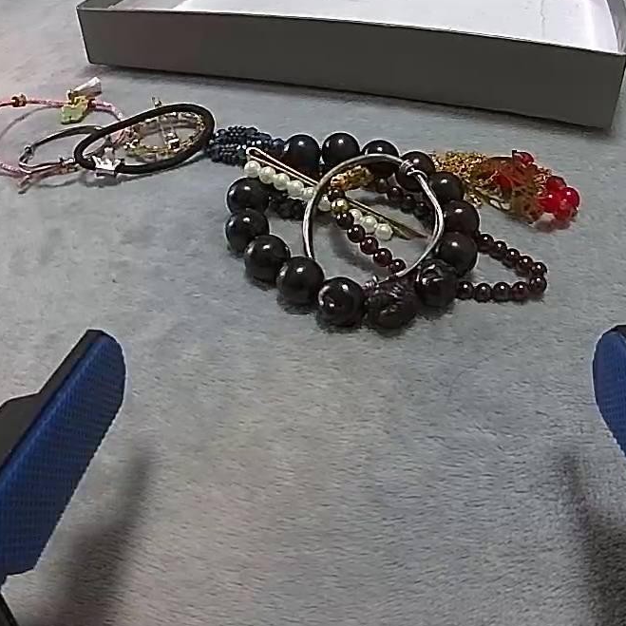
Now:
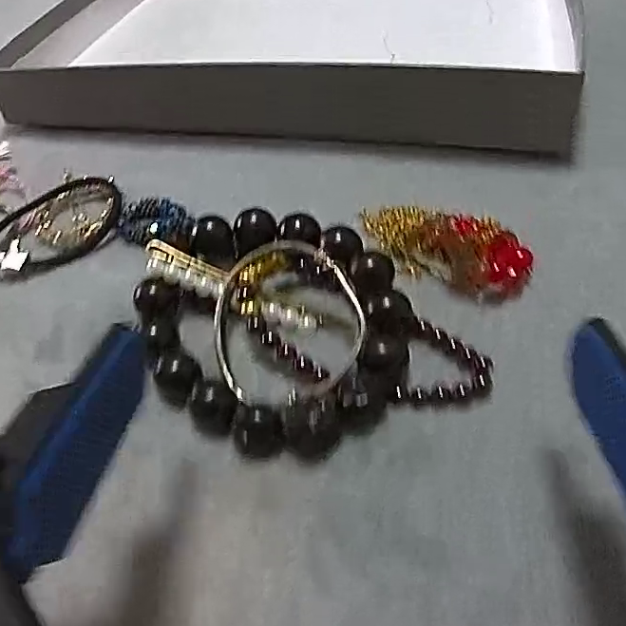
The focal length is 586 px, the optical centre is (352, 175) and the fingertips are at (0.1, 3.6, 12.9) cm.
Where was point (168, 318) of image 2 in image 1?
[260, 213]
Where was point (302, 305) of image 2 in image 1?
[380, 215]
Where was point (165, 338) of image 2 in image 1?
[257, 228]
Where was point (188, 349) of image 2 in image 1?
[278, 237]
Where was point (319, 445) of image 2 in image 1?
[396, 322]
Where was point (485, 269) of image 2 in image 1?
[539, 203]
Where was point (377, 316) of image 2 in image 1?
[451, 221]
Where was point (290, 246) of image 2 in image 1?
[378, 158]
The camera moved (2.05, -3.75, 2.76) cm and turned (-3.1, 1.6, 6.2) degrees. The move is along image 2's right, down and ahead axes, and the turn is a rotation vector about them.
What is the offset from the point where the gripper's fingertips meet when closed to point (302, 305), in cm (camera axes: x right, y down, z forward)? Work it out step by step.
In image 1: (380, 215)
Lens distortion: small
With the camera's turn undone = (380, 215) rotated by (3.1, -1.6, -6.2) degrees = (366, 181)
Parallax in y = 181 - 305 = -124 px
Pixels from centre = 181 - 175 = 6 px
Depth = (focal length · move down - pixels from centre · move ahead) / parallax = (586 · (-3.75) - 6 · 2.76) / (-124) = (-2197.5 - 16.56) / (-124) = -2214.06 / (-124) = 17.9 cm
Right of the camera = (x - centre x) · depth / focal length = (302 - 352) · 17.9 / 586 = -1.5 cm
Down from the camera = (y - centre y) · depth / focal length = (305 - 175) · 17.9 / 586 = 4.0 cm
From the fingertips = (right, down, depth) - fingertips = (-1.5, 4.0, 17.9) - (0.1, 3.6, 12.9) = (-1.6, 0.4, 5.0) cm
If I closed now, would that point be between the fingertips? no
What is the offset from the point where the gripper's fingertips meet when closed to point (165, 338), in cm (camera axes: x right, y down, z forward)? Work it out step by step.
In image 1: (257, 228)
Lens distortion: too large to triangulate
Depth ≈ 15.9 cm
Right of the camera ≈ -5.4 cm
Down from the camera ≈ 4.7 cm
From the fingertips = (right, down, depth) - fingertips = (-5.4, 4.7, 15.9) - (0.1, 3.6, 12.9) = (-5.5, 1.1, 3.0) cm
If I closed now, would that point be between the fingertips? no
